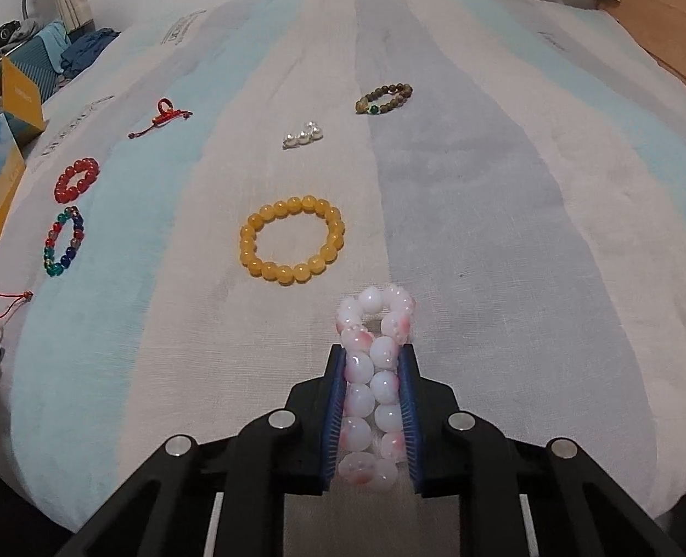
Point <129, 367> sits 165 mm from the camera.
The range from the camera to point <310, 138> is 269 mm.
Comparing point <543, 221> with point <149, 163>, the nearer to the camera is point <543, 221>.
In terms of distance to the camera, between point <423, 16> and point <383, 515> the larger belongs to point <423, 16>.
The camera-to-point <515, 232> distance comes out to 199 mm.
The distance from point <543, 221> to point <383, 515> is 207 mm.
